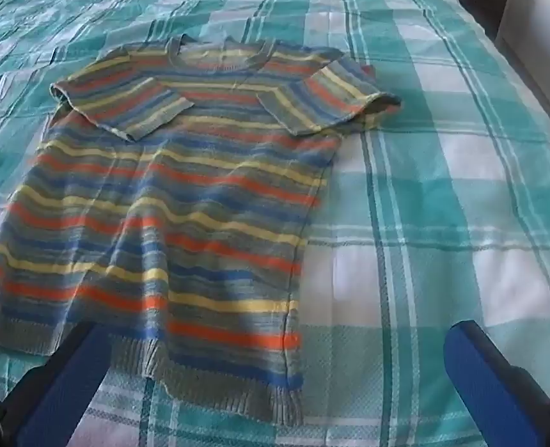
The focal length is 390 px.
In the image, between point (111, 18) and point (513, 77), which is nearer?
point (513, 77)

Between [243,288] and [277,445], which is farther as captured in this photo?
[243,288]

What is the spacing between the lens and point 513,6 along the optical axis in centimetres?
152.6

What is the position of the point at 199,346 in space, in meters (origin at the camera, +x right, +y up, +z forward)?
(-0.056, -0.092, 0.279)

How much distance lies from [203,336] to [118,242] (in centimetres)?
11.3

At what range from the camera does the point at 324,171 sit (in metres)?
0.401

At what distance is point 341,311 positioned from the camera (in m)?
0.302

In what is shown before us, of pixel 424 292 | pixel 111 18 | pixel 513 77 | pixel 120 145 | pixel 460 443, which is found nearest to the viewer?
pixel 460 443

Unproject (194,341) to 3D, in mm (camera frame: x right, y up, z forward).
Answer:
(-60, -88, 280)

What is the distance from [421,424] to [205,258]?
0.716 ft

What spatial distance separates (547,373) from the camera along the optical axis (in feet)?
0.829

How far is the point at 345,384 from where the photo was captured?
26.9cm

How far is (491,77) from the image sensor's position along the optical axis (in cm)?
52.2

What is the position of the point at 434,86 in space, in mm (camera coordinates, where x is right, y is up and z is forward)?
(227, 192, 500)

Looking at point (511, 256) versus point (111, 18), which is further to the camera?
point (111, 18)

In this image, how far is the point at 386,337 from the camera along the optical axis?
0.286 m

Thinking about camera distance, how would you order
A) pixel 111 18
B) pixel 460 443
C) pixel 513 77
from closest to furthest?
pixel 460 443 → pixel 513 77 → pixel 111 18

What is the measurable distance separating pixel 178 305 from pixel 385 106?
32.6 cm

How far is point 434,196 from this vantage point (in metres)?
0.379

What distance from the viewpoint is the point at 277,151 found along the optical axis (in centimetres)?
41.4

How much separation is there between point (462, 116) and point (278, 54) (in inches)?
10.90

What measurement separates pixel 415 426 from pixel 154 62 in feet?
1.869

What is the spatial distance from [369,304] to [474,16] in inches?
64.97
